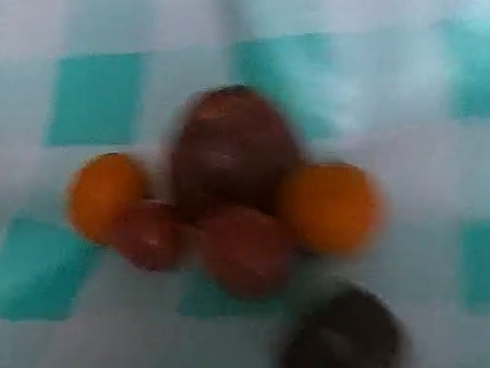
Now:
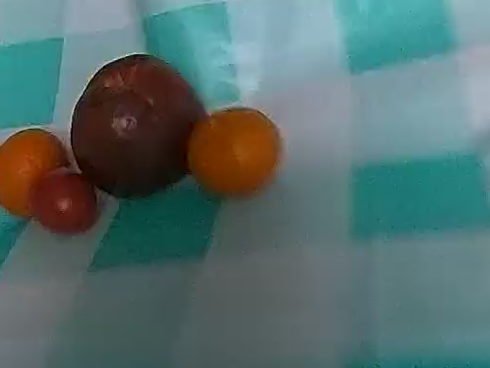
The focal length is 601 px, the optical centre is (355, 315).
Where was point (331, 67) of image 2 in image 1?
[434, 113]
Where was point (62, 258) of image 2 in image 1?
[147, 297]
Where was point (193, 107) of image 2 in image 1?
[289, 147]
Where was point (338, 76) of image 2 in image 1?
[441, 124]
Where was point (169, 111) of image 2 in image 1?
[266, 150]
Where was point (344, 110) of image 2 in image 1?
[444, 161]
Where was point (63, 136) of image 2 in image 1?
[152, 164]
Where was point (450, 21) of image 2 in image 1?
out of view
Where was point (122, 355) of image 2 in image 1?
out of view
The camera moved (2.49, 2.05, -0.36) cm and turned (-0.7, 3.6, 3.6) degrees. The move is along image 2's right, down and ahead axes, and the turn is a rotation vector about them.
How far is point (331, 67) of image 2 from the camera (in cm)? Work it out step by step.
In image 1: (434, 113)
Lens distortion: too large to triangulate
Depth ≈ 28.1 cm
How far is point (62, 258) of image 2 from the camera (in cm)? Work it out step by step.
In image 1: (147, 297)
Lens distortion: too large to triangulate
Depth ≈ 24.3 cm
